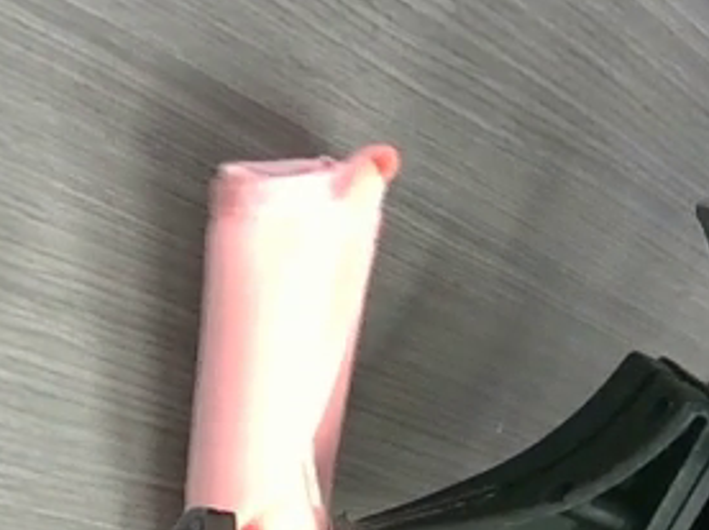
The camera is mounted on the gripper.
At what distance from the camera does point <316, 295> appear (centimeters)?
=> around 26.0 cm
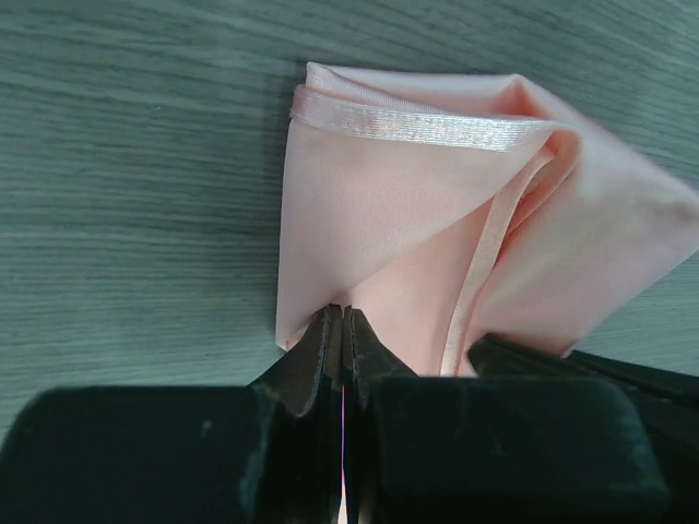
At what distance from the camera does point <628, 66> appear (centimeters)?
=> around 16.5 cm
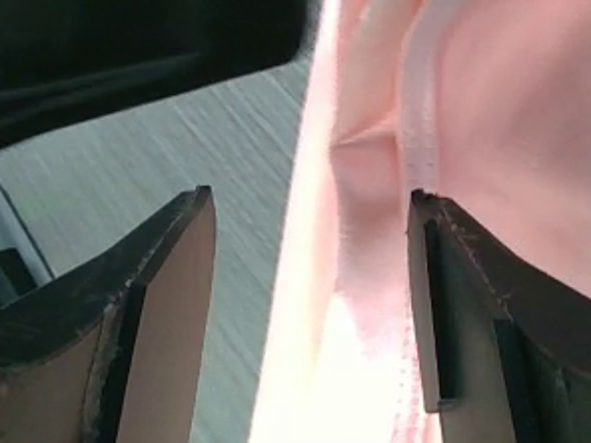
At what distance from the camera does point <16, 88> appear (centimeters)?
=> around 7.4 cm
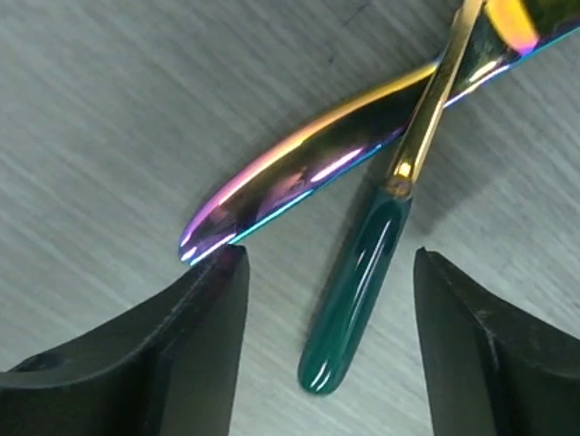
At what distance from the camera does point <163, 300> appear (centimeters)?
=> around 10.9 cm
